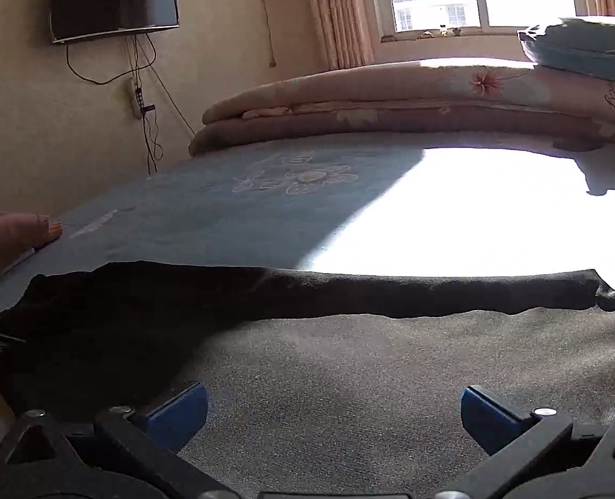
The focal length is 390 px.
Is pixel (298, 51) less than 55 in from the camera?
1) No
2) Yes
1) No

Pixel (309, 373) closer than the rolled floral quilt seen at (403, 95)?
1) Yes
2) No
1) Yes

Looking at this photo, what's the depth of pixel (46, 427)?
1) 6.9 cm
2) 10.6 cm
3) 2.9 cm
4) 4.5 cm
1) 6.9 cm

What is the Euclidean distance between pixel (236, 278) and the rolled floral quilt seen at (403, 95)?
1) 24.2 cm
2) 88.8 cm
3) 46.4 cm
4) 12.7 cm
2) 88.8 cm

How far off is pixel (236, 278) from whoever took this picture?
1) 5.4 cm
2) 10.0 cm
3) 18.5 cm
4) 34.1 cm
4) 34.1 cm

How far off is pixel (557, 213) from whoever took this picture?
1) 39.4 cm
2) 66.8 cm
1) 39.4 cm

